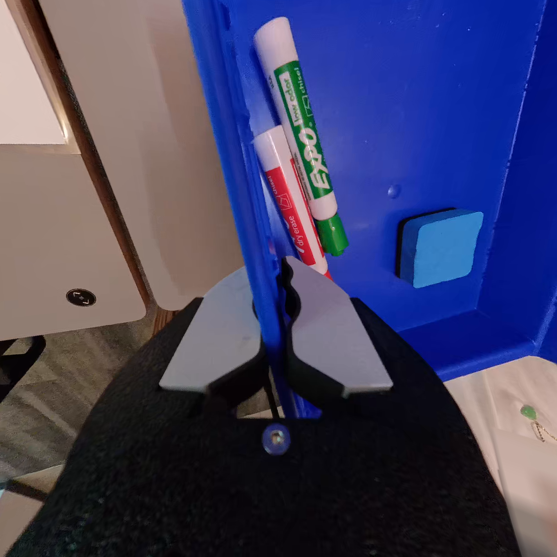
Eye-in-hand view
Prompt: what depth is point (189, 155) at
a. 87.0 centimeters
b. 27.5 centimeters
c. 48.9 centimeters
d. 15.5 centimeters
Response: b.

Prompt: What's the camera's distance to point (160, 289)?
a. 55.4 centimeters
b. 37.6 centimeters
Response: b.

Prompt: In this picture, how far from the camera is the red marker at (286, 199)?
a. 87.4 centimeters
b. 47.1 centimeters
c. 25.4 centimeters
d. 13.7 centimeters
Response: d.

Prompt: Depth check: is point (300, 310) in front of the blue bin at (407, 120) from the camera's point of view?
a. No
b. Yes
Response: b.

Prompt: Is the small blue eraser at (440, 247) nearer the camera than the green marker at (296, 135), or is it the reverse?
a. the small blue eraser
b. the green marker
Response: b.

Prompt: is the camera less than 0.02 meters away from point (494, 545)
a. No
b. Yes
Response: a.

